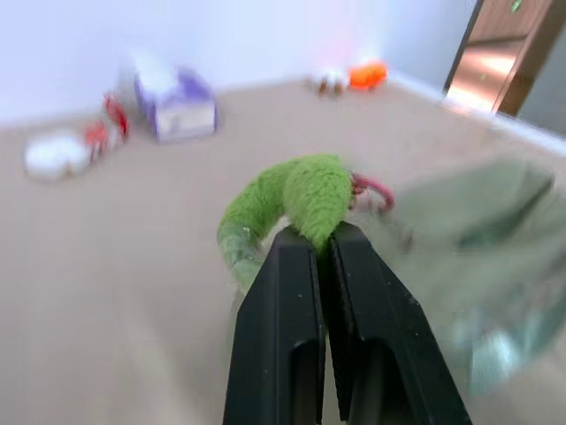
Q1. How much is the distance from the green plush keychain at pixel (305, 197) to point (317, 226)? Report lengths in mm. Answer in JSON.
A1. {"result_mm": 13}

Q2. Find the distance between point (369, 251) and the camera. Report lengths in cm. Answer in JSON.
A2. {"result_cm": 7.6}

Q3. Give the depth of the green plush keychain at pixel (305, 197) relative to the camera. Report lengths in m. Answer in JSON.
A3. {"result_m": 0.095}

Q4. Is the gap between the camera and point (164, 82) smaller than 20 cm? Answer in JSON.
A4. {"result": false}

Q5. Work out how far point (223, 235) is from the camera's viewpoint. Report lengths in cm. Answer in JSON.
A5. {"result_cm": 12.4}

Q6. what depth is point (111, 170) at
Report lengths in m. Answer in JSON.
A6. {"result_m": 0.436}

